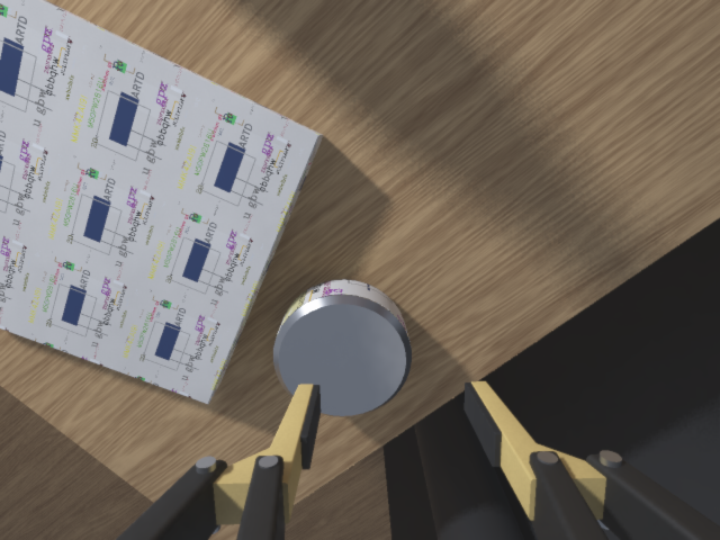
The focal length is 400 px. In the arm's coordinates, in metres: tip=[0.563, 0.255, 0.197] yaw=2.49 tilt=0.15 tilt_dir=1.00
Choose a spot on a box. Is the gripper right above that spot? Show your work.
Box: pixel (134, 200)
Spot straight below the gripper: (375, 280)
Gap right in the image ~ -0.131 m
Gap up in the image ~ 0.060 m
Image right, in the arm's axes = (cos(yaw), sin(yaw)) = (cos(2.49), sin(2.49)) = (-0.795, 0.606)
Image up, in the arm's axes = (-sin(yaw), cos(yaw)) = (-0.606, -0.795)
Move = gap right * image right + gap up * image up = -0.131 * (-0.795, 0.606) + 0.060 * (-0.606, -0.795) = (0.068, -0.127) m
Target = tip + move = (0.563, 0.255) + (0.068, -0.127) = (0.631, 0.128) m
Distance to move = sqrt(0.068**2 + (-0.127)**2) = 0.144 m
Lined up (within 0.02 m)? 0.144 >= 0.02, so no
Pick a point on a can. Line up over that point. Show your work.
Can: pixel (343, 347)
Spot straight below the gripper: (375, 280)
Gap right in the image ~ -0.020 m
Gap up in the image ~ -0.029 m
Image right, in the arm's axes = (cos(yaw), sin(yaw)) = (cos(2.49), sin(2.49)) = (-0.795, 0.606)
Image up, in the arm's axes = (-sin(yaw), cos(yaw)) = (-0.606, -0.795)
Move = gap right * image right + gap up * image up = -0.020 * (-0.795, 0.606) + (-0.029) * (-0.606, -0.795) = (0.033, 0.011) m
Target = tip + move = (0.563, 0.255) + (0.033, 0.011) = (0.596, 0.266) m
Distance to move = sqrt(0.033**2 + 0.011**2) = 0.035 m
Lined up to begin with (within 0.02 m)? 0.035 >= 0.02, so no
